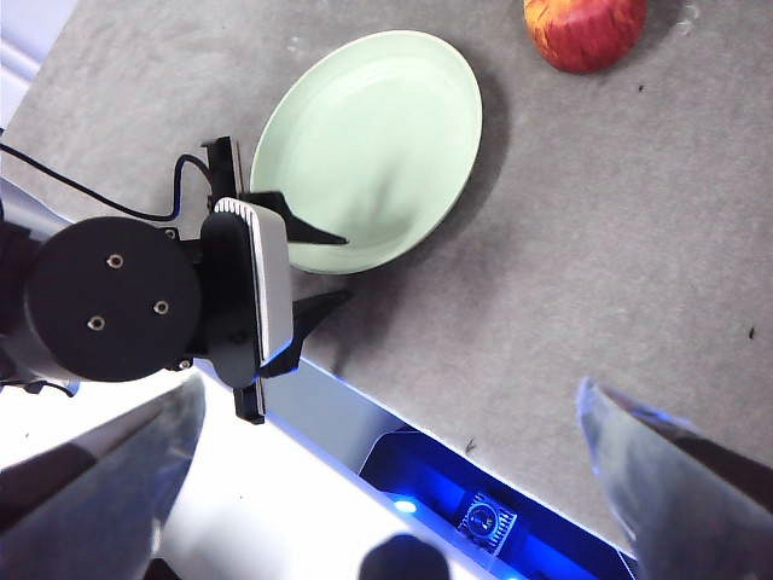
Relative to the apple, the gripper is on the left.
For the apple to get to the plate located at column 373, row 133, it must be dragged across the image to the left.
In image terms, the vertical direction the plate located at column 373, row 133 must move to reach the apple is up.
